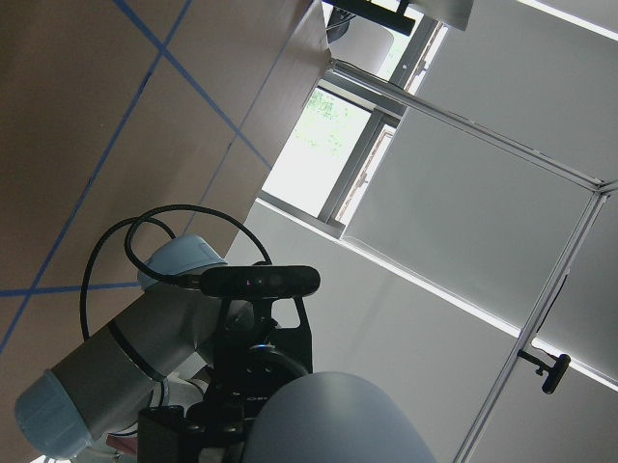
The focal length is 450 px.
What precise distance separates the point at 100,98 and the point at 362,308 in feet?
6.45

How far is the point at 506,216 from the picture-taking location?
2.35m

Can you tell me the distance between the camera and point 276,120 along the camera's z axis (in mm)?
1249

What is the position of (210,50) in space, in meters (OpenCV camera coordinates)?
(-0.169, -0.313, 0.766)

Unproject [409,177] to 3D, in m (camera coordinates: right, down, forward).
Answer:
(0.552, -0.304, 2.452)

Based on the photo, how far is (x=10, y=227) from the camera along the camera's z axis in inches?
21.67

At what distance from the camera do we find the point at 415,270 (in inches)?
95.34

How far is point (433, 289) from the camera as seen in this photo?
2.35 metres

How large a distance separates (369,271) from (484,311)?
24.79 inches

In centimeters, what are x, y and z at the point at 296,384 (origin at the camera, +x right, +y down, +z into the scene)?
(-0.7, 8.7, 25.9)

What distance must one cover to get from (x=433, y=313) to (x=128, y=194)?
74.17 inches

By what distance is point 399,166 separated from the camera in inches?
97.09

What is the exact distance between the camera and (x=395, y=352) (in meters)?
2.34

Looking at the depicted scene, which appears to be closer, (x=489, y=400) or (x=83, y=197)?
(x=83, y=197)

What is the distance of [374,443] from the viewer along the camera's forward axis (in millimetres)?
209

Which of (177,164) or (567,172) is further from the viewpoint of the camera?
(567,172)

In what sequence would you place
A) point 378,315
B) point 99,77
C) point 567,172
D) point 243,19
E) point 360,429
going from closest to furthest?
point 360,429 < point 99,77 < point 243,19 < point 567,172 < point 378,315

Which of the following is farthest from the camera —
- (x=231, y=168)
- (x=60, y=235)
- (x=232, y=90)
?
(x=231, y=168)

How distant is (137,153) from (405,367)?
1.96 meters

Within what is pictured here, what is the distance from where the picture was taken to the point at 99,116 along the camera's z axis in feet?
1.96

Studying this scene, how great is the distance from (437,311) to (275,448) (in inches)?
87.62

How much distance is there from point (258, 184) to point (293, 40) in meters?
0.46

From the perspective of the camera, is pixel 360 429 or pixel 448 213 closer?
pixel 360 429
